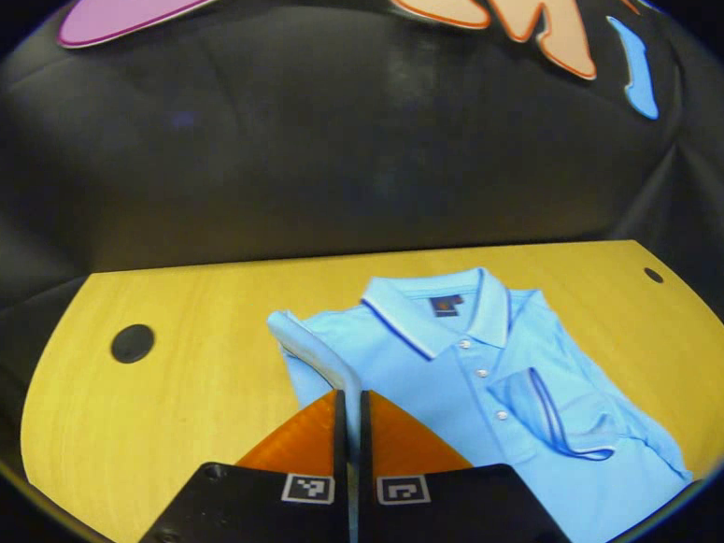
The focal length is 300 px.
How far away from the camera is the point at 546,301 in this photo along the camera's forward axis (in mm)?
260

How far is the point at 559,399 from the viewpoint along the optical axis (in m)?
0.172

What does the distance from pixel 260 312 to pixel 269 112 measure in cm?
20.7

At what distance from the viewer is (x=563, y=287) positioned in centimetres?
30.5

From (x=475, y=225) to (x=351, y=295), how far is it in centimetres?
19.1

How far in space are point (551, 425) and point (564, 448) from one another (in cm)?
2.5

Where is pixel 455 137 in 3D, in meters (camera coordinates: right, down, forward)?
(0.097, -0.158, 0.272)

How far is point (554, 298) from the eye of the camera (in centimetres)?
28.7

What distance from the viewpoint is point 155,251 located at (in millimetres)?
292

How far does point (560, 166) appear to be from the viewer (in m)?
0.311

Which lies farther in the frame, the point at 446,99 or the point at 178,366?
the point at 446,99

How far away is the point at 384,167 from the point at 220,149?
163 mm

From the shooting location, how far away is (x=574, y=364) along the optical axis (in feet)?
0.657

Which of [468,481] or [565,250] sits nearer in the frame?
[468,481]

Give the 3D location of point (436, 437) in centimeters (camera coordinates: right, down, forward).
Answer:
(2.8, 6.9, 9.1)

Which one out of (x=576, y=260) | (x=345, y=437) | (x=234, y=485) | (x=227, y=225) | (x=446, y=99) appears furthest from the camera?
(x=576, y=260)

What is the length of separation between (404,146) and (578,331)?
280 mm

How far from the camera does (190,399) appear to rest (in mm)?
170

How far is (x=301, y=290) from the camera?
280mm

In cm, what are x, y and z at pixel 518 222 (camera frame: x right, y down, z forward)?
(21.2, -7.5, 36.0)

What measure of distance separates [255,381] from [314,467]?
0.450ft

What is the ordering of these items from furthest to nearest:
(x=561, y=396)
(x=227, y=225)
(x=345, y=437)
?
1. (x=227, y=225)
2. (x=561, y=396)
3. (x=345, y=437)

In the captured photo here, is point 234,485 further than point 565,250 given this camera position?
No
